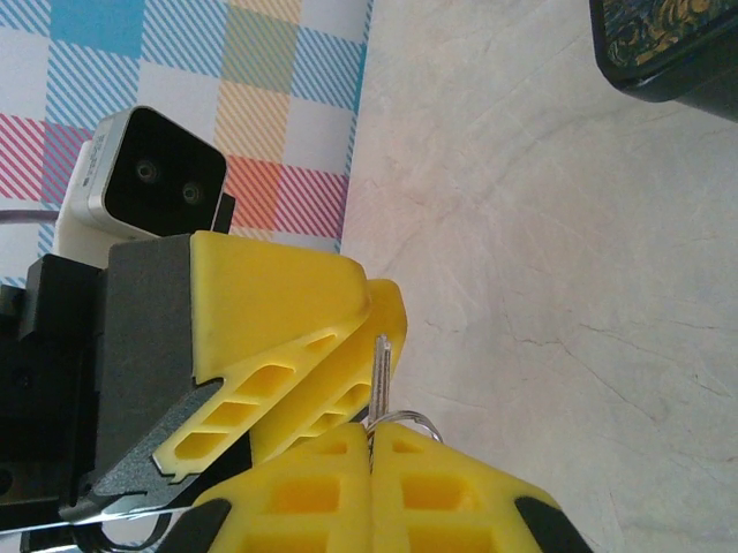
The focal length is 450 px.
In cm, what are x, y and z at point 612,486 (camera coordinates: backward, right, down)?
(-20.3, 11.3, 9.4)

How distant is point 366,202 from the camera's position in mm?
508

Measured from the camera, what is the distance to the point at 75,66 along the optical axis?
0.493m

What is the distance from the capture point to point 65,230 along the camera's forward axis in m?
0.151

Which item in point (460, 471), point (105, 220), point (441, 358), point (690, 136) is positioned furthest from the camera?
point (441, 358)

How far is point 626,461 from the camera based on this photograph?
7.77 inches

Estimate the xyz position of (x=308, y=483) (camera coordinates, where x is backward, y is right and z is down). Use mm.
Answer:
(-71, -9, 32)

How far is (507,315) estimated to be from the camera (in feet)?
0.907

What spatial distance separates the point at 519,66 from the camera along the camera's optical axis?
0.286 metres

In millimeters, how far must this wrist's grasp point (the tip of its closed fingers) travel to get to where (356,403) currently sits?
35

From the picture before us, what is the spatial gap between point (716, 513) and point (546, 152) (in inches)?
7.31

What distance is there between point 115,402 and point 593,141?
236mm

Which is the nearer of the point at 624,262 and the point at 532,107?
the point at 624,262

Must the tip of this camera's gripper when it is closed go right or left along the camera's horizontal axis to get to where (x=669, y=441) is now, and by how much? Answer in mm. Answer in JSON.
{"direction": "right", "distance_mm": 122}

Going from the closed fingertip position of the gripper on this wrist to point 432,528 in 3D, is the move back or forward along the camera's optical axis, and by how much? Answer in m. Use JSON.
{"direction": "back", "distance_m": 0.035}

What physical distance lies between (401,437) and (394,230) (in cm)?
35.7

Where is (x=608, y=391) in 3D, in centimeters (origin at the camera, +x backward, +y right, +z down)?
(-20.9, 11.4, 5.3)

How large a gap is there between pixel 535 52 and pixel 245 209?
1.333 ft

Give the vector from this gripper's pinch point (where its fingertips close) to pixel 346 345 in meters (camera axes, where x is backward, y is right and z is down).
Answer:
(-0.023, -0.006, -0.018)

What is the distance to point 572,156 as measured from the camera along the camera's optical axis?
24.0 cm

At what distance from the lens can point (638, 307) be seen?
0.199 metres

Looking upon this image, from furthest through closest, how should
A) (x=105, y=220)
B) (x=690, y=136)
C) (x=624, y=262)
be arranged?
(x=624, y=262) > (x=690, y=136) > (x=105, y=220)

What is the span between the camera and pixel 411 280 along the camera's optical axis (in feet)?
1.294

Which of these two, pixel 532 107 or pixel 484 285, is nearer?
pixel 532 107

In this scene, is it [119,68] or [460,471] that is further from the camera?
[119,68]

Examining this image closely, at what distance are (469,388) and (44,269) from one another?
256 mm

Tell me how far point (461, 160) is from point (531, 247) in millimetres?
105
